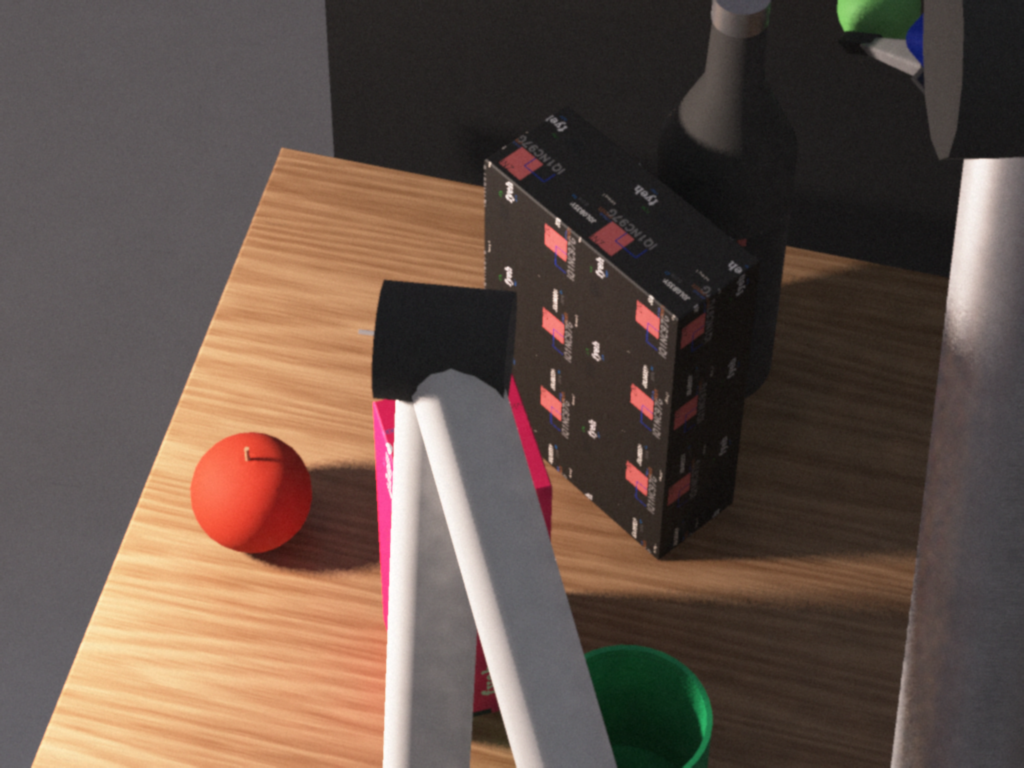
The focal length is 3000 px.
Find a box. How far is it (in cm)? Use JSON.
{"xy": [622, 327], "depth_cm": 156.7}
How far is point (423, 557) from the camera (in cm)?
132.9
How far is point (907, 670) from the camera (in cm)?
132.4
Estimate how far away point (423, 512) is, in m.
1.32
